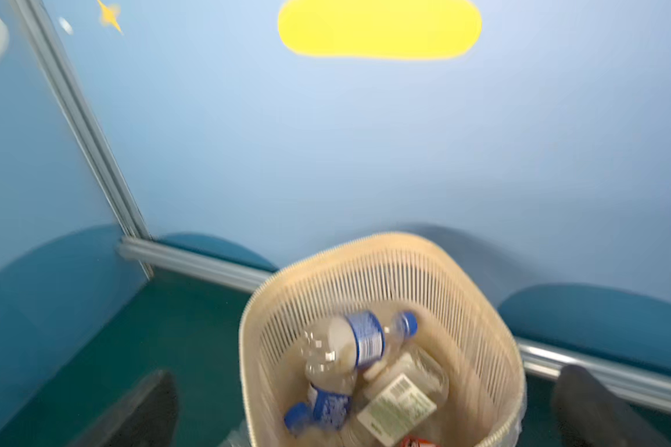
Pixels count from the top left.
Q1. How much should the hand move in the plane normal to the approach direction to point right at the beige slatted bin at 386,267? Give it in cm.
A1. You'd move 4.4 cm right and 24.5 cm down.

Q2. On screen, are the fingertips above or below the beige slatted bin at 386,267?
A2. In the image, the fingertips are below the beige slatted bin at 386,267.

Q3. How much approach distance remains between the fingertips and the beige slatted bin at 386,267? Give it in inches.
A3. 12.9 in from the fingertips.

